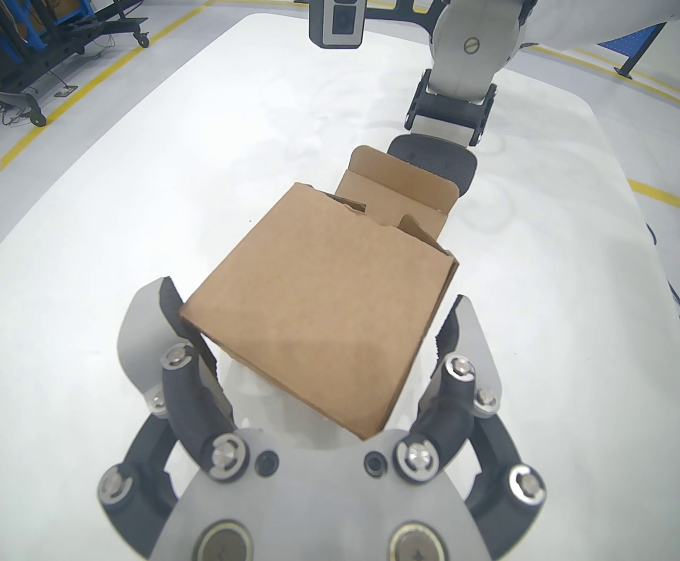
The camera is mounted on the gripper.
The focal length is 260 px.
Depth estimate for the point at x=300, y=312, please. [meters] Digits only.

0.10

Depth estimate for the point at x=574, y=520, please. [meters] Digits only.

0.13

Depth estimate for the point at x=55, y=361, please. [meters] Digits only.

0.15

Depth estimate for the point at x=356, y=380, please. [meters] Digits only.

0.09

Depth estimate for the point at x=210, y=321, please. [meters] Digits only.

0.09

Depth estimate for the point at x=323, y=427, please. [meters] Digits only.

0.15

